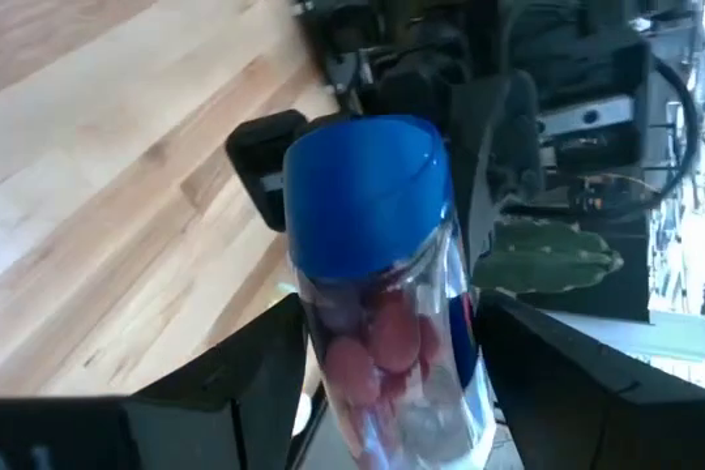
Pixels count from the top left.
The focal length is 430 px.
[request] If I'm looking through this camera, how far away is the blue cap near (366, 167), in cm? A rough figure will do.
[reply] around 9 cm
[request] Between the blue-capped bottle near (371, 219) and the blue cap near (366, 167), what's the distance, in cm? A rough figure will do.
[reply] around 1 cm
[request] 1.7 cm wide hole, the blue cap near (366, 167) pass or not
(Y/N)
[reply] N
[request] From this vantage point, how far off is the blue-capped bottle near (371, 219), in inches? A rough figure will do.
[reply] around 3 in
